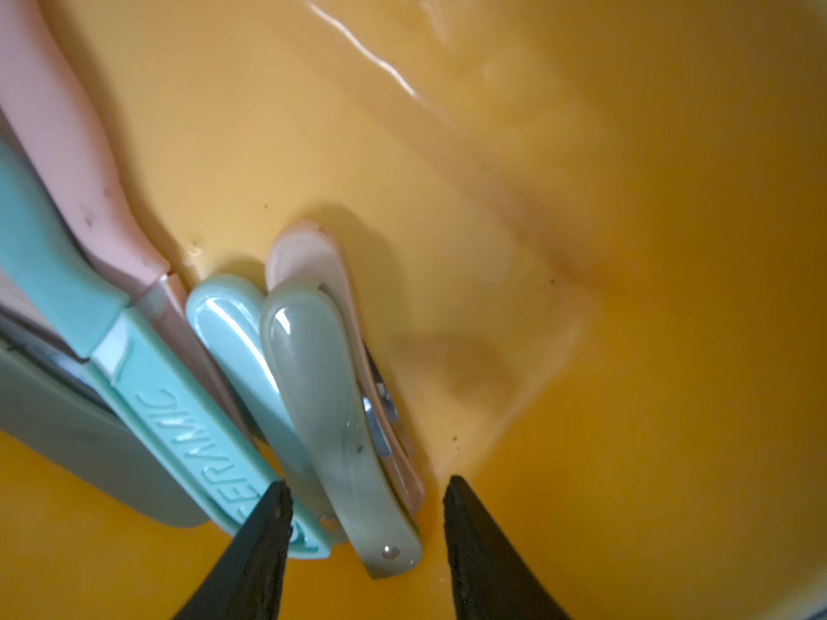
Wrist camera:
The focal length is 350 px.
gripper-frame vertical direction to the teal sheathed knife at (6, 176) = Up.
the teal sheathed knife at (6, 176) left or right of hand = Left.
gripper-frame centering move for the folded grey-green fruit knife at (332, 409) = 9 mm to the left, 23 mm up.
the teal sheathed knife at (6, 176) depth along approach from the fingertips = 23 mm.
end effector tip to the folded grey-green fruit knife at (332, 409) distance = 26 mm.
